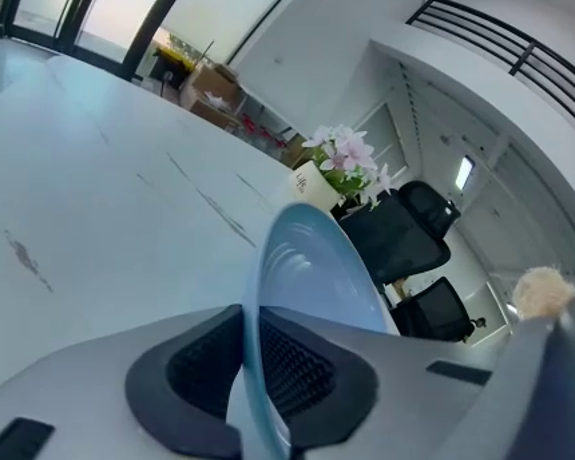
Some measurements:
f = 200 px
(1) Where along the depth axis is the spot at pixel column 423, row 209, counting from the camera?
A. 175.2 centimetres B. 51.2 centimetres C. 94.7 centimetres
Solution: C.
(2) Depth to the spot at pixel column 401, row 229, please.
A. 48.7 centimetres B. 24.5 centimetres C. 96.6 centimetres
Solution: C.
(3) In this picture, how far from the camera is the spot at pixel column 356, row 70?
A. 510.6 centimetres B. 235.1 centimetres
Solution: B.
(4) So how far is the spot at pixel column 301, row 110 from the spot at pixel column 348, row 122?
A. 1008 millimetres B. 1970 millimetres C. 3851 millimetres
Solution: A.
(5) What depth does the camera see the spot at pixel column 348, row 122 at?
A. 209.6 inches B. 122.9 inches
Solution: B.
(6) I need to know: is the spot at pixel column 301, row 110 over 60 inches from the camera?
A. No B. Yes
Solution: B.
